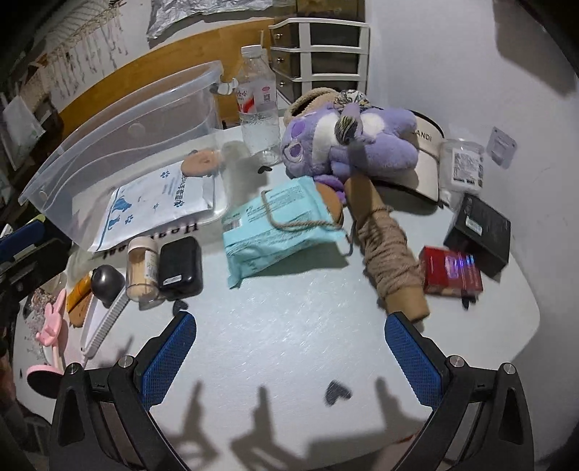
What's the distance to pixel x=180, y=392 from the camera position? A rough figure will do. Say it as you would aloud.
One hundred eighty-eight millimetres.
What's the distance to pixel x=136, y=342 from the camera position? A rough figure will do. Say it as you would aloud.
Two hundred twenty-one millimetres.
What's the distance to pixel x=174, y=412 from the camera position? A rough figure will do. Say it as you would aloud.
One hundred seventy-three millimetres.
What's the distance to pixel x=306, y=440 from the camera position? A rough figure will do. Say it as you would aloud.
One hundred fifty-eight millimetres.
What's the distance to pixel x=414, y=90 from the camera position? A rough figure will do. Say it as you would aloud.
Three hundred fifty-seven millimetres.
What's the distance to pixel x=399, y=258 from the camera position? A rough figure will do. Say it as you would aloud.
Two hundred five millimetres.
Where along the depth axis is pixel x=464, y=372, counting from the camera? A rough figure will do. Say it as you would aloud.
Fifty-three millimetres.
